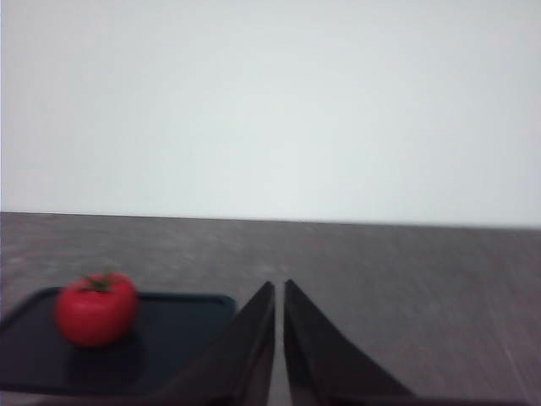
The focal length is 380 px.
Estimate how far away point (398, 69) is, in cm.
65.0
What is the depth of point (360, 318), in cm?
46.3
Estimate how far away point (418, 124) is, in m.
0.677
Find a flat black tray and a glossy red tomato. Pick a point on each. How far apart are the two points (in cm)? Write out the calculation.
Flat black tray: pixel (183, 339), depth ≈ 42.1 cm
Glossy red tomato: pixel (95, 309), depth ≈ 38.2 cm
Gap across the image ≈ 8.9 cm
Depth gap = 42.1 - 38.2 = 3.9 cm
Distance = √(gap across the image² + depth gap²) = √(8.9² + 3.9²) = 9.7 cm
